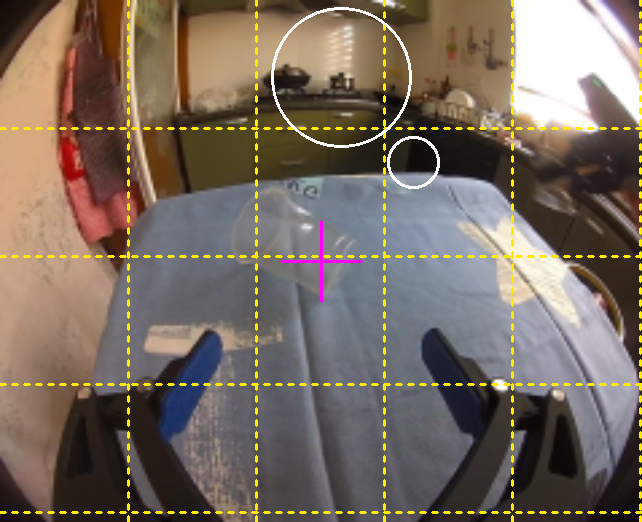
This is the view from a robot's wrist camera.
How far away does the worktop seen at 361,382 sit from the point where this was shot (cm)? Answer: About 15.1 cm.
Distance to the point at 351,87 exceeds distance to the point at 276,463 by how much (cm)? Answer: About 128.5 cm.
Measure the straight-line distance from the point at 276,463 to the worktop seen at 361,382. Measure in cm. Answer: About 7.8 cm.
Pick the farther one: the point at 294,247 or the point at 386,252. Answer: The point at 386,252.
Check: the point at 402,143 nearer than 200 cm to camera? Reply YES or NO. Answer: YES.
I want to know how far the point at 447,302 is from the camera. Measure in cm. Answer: About 20.4 cm.
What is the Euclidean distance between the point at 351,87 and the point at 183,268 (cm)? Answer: About 175.0 cm.
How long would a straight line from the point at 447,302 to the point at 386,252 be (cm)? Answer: About 8.5 cm.
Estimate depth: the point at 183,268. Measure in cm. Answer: About 22.9 cm.
